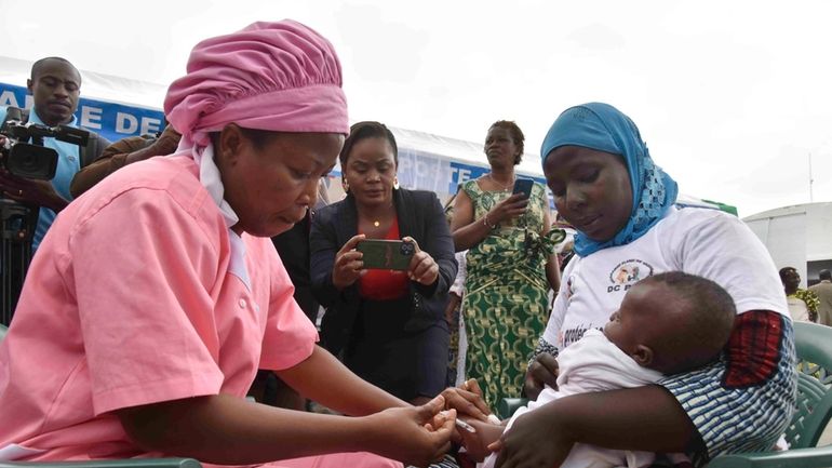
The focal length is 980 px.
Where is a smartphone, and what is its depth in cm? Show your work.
Pixel: (386, 254)
Opposite edges: (356, 249), (412, 256)
Span in pixels = √((412 − 356)² + (256 − 249)²) = 56 px
True span ≈ 13.9 cm
Distance = focal length × true span / span in pixels = 980 × 13.9 / 56 = 243.2 cm
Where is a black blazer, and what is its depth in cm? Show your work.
Pixel: (346, 227)
Opposite edges: (316, 294), (447, 227)
Span in pixels = √((447 − 316)² + (294 − 227)²) = 147 px
True span ≈ 39.1 cm
Distance = focal length × true span / span in pixels = 980 × 39.1 / 147 = 260.7 cm
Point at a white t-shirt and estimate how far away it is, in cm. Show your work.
Pixel: (662, 254)
Opposite edges: (554, 302), (764, 248)
Span in pixels = √((764 − 554)² + (302 − 248)²) = 217 px
True span ≈ 38.2 cm
Distance = focal length × true span / span in pixels = 980 × 38.2 / 217 = 172.5 cm
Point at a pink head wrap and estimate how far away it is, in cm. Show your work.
Pixel: (255, 93)
Opposite edges: (177, 149), (331, 45)
Span in pixels = √((331 − 177)² + (149 − 45)²) = 186 px
True span ≈ 28.9 cm
Distance = focal length × true span / span in pixels = 980 × 28.9 / 186 = 152.3 cm
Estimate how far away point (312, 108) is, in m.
1.54
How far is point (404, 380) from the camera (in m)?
2.45
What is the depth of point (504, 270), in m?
2.84
